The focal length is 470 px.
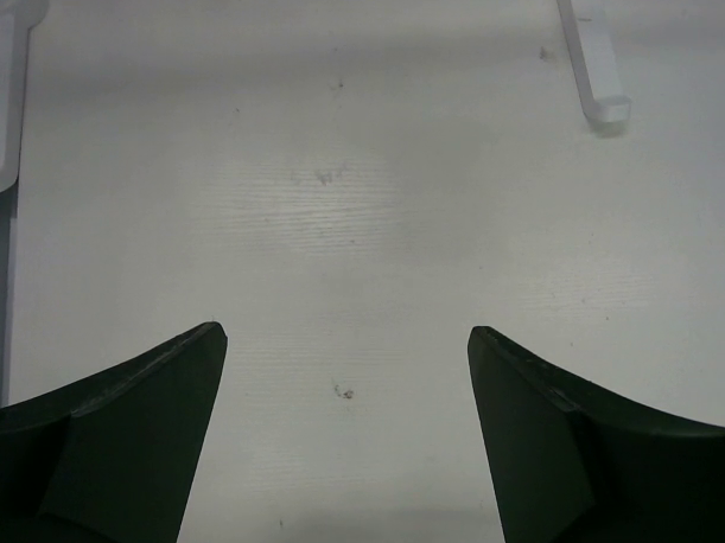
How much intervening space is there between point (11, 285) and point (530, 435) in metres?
0.458

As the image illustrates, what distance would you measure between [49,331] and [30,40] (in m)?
0.269

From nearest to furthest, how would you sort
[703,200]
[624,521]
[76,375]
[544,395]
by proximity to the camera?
[624,521]
[544,395]
[76,375]
[703,200]

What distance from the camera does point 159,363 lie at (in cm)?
10.6

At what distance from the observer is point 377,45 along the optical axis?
0.430 metres

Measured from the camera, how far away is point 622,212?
412 mm

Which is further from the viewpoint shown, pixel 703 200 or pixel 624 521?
pixel 703 200

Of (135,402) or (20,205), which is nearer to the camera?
(135,402)

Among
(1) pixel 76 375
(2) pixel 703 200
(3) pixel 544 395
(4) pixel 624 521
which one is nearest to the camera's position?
(4) pixel 624 521

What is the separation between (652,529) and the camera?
0.061m

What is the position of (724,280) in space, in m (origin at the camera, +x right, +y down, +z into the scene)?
(0.320, 0.008, 0.405)

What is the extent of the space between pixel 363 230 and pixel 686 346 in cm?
29.8

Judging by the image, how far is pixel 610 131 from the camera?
16.63 inches

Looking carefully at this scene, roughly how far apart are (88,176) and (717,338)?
57.1 cm

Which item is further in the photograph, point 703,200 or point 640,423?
point 703,200

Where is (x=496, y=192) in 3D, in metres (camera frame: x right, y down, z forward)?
(0.119, -0.070, 0.413)

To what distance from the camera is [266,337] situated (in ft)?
1.288

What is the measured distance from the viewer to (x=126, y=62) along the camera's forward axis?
16.71 inches

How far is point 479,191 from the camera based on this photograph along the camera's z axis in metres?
0.413

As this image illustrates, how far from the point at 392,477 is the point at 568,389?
0.324 metres

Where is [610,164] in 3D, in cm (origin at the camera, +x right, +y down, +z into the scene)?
(22.4, -9.7, 41.8)

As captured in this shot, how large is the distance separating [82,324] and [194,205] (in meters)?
0.139

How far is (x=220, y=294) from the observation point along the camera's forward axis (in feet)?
1.302
